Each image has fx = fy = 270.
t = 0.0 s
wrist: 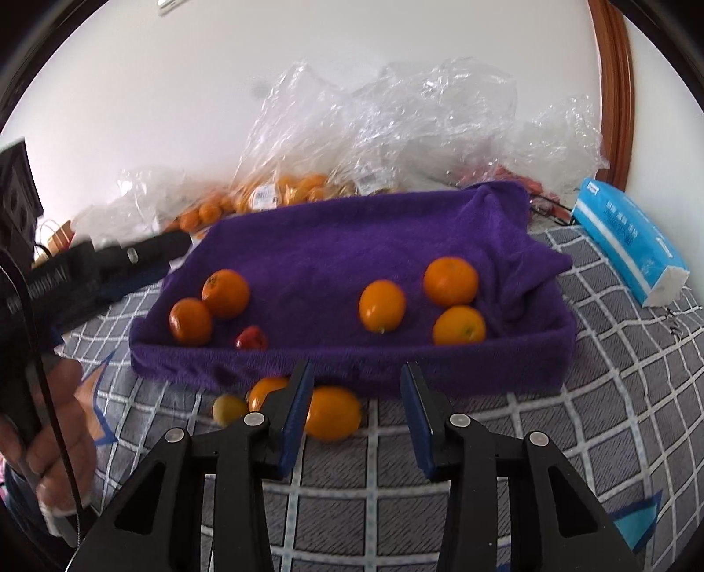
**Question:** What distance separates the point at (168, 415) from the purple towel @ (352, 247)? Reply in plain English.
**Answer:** The point at (168, 415) and the purple towel @ (352, 247) sit about 0.231 metres from each other.

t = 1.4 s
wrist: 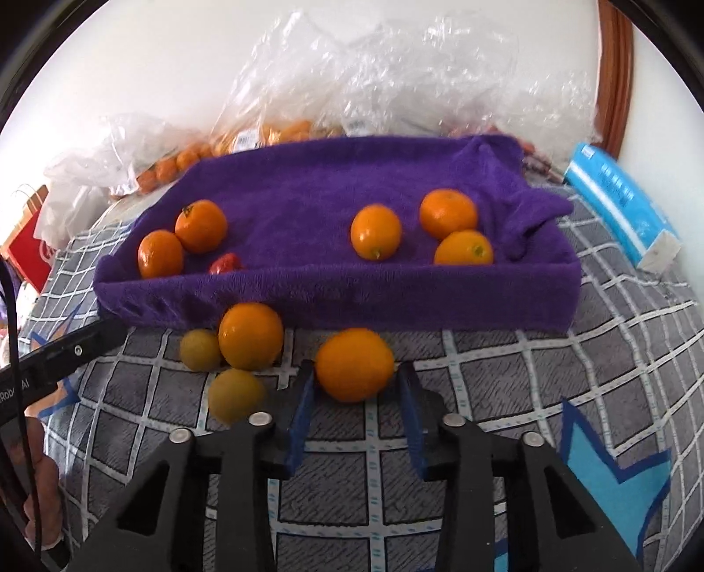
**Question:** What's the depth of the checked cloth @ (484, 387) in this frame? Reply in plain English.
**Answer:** From the look of it, the checked cloth @ (484, 387) is 0.116 metres from the camera.

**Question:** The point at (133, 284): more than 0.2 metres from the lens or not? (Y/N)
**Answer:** N

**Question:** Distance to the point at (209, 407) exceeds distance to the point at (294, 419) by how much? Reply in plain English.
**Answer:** The difference in camera distance, the point at (209, 407) minus the point at (294, 419), is 0.025 metres.

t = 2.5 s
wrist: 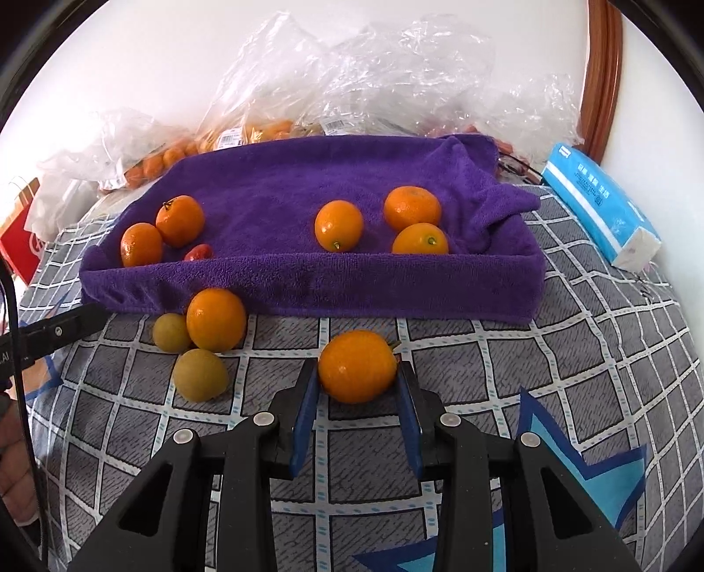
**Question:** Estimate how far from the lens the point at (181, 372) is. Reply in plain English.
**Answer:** Seen from the camera, the point at (181, 372) lies at a depth of 0.105 metres.

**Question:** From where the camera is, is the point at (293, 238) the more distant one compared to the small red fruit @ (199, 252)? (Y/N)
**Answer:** Y

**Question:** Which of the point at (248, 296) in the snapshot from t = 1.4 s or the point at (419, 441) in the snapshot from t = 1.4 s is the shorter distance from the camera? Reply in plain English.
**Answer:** Between the point at (248, 296) in the snapshot from t = 1.4 s and the point at (419, 441) in the snapshot from t = 1.4 s, the one closer to the camera is the point at (419, 441) in the snapshot from t = 1.4 s.

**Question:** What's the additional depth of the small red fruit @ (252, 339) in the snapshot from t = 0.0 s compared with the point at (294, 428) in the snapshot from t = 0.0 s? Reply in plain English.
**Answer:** Subtracting the depth of the point at (294, 428) in the snapshot from t = 0.0 s from that of the small red fruit @ (252, 339) in the snapshot from t = 0.0 s gives 0.099 metres.

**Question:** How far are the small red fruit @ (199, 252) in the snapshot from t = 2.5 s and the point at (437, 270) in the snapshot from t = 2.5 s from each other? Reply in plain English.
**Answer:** The vector from the small red fruit @ (199, 252) in the snapshot from t = 2.5 s to the point at (437, 270) in the snapshot from t = 2.5 s has a length of 0.142 metres.

